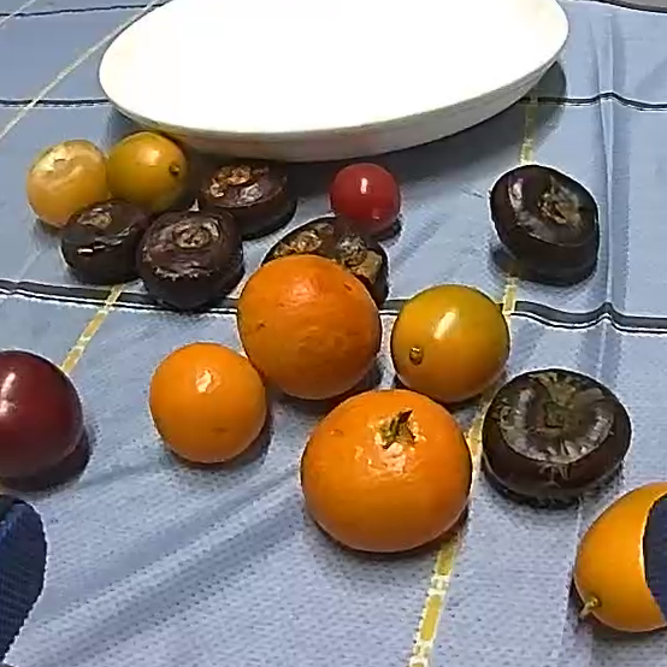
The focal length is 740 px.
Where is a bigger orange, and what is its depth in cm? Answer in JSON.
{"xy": [305, 314], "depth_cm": 21.7}
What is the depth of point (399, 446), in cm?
18.1
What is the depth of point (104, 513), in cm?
21.2
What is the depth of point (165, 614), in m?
0.185
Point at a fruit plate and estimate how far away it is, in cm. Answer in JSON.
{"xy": [325, 59], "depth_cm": 41.7}
